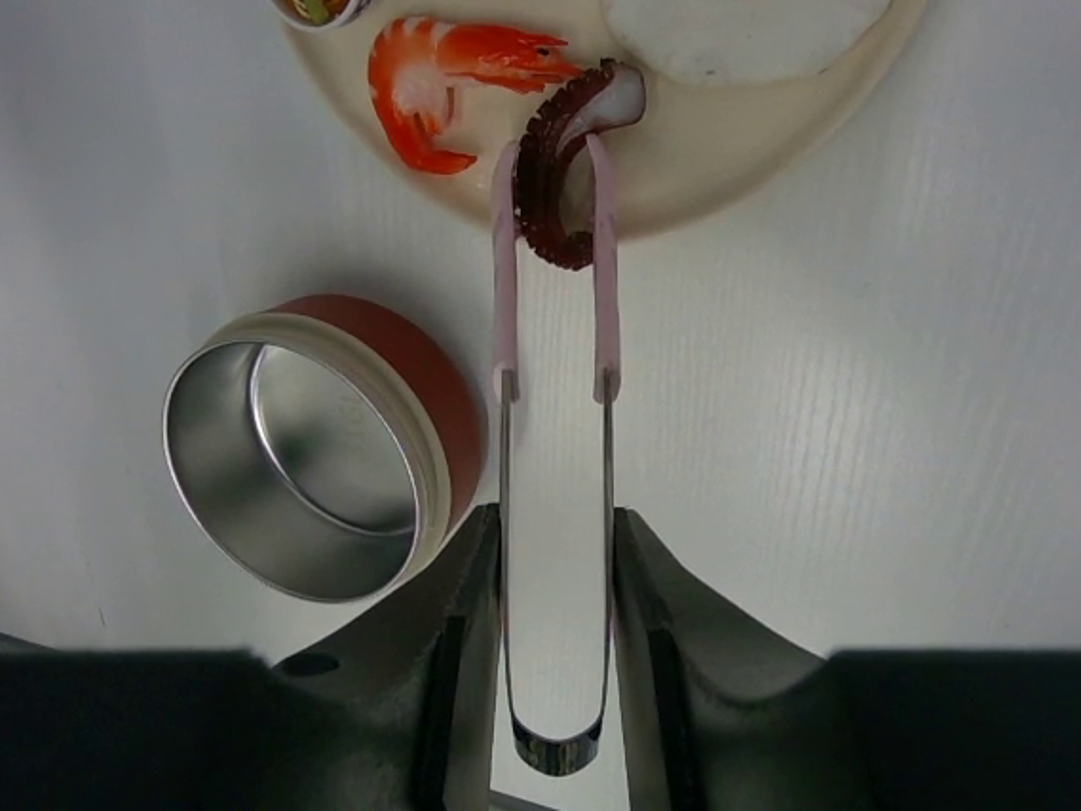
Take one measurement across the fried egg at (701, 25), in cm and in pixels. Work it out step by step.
True size ≈ 7.1 cm
Endpoints: (608, 25), (871, 25)
Size in pixels = 871 − 608 = 263 px
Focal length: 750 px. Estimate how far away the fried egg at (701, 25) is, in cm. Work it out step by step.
Depth = focal length × true size / size in pixels = 750 × 7.1 / 263 = 20.2 cm
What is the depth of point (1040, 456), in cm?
23.5
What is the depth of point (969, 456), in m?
0.242
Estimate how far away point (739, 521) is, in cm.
27.9
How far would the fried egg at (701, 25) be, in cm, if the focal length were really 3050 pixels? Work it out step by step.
Depth = focal length × true size / size in pixels = 3050 × 7.1 / 263 = 82.3 cm
